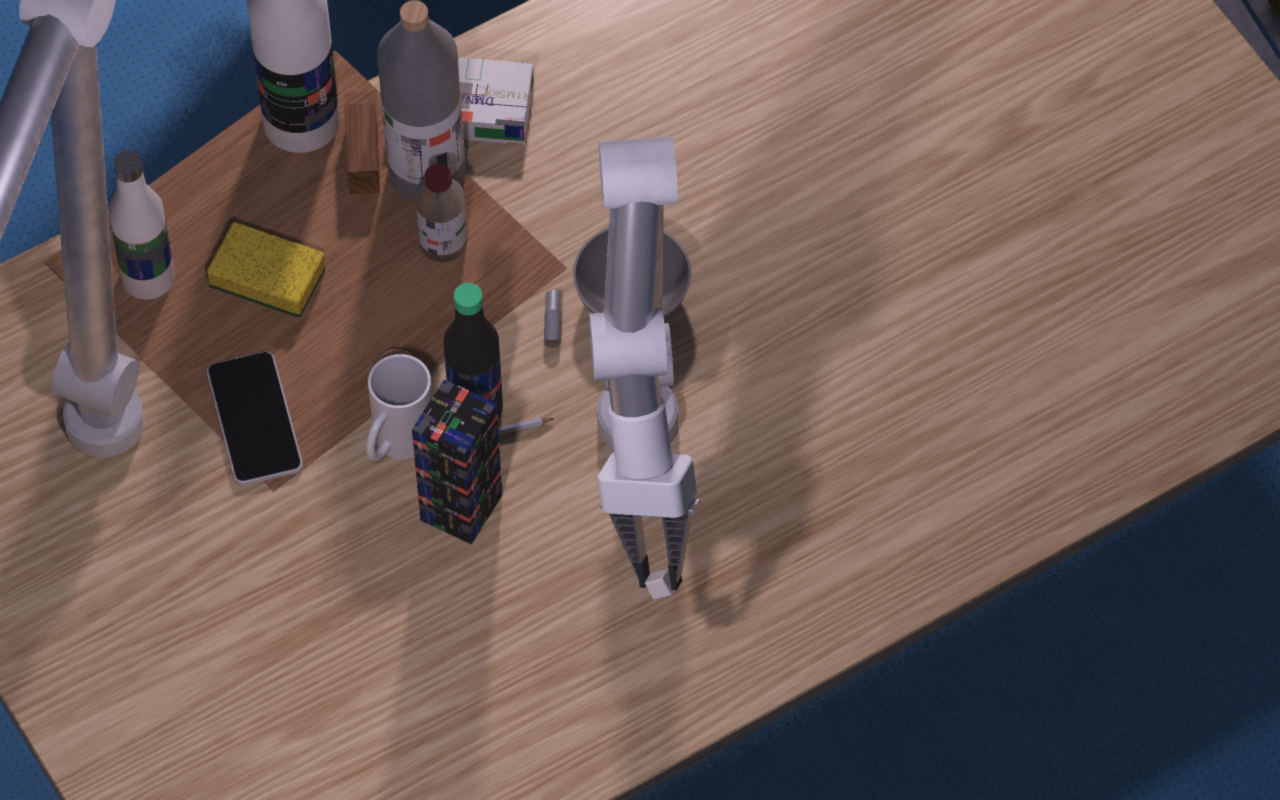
Judging by eye, the phone near <254, 418> is 5.13 metres from the camera.
The straight-line distance between the spot at <470, 18> and the sponge near <266, 269> is 1.22 metres.
In camera coordinates, the bottle near <473, 347> has a depth of 5.00 metres.
The spot at <273, 130> sits 5.30 metres from the camera.
Between the spot at <642, 174> and the spot at <731, 125>, the lens is nearest to the spot at <642, 174>.
The segment joining the mug near <396, 405> and the bottle near <473, 347> has a length of 0.18 metres.
